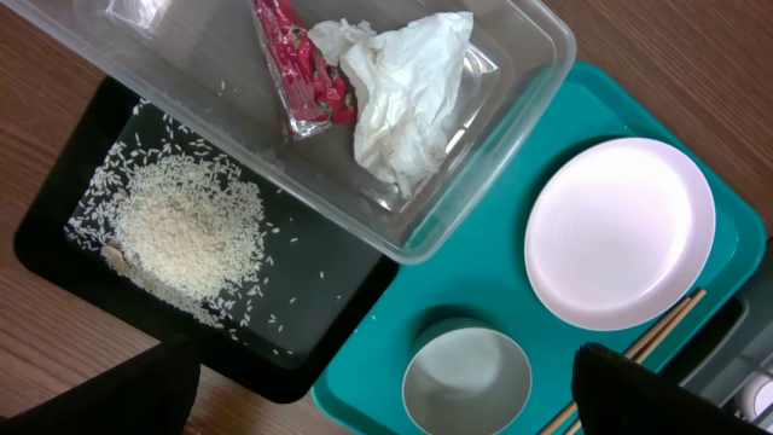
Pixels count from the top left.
Need to align with the bowl near x=468, y=373: what's my horizontal and vertical correction, in cm?
Answer: right: 8.3 cm, down: 25.2 cm
what is distance of the bowl near x=468, y=373 to the camera
(Unit: cm)
Answer: ~40.7 cm
Would the hand remain short of the plate near x=621, y=225 following a 40 cm forward move along its axis?
Answer: no
What direction, left or right, puts the gripper in line with the plate near x=621, y=225?
Answer: right
